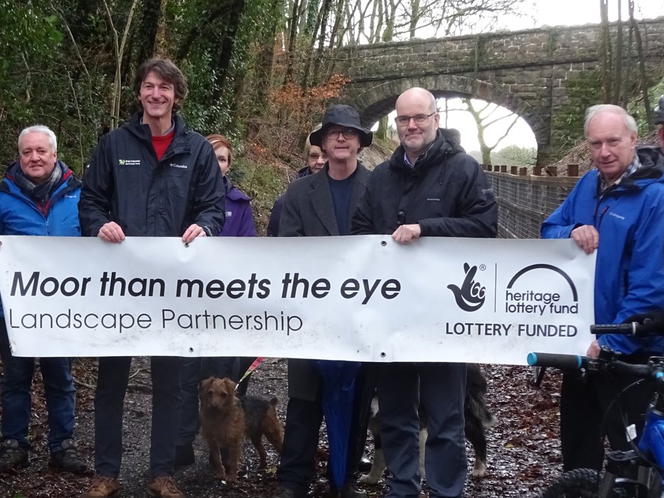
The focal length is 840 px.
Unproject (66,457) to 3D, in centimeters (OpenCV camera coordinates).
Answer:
(-179, 140, 557)

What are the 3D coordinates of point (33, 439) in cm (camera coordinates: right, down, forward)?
(-231, 148, 641)

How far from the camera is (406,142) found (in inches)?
180

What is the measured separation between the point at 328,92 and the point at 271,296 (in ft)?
71.7

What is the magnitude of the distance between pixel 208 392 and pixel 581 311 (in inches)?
102

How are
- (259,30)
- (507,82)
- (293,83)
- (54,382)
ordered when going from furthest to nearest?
(507,82) > (293,83) > (259,30) > (54,382)

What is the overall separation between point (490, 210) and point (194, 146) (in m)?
1.74

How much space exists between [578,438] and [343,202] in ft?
6.24

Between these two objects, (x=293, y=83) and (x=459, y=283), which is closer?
(x=459, y=283)

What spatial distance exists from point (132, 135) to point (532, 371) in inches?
234

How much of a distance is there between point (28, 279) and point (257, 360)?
226cm

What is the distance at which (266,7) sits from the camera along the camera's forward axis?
16765mm

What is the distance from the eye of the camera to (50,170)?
5.62 meters

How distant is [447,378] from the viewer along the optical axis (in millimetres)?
4634

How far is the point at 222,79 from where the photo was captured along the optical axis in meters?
16.8

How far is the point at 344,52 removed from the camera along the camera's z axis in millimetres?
31251

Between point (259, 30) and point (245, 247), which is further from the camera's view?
point (259, 30)

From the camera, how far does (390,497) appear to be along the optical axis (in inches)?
182

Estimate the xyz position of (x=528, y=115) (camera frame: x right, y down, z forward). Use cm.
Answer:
(734, -498, 3201)

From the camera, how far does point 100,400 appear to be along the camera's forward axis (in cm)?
483

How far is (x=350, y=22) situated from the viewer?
32.6m

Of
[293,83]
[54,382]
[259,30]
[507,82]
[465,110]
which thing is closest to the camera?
[54,382]
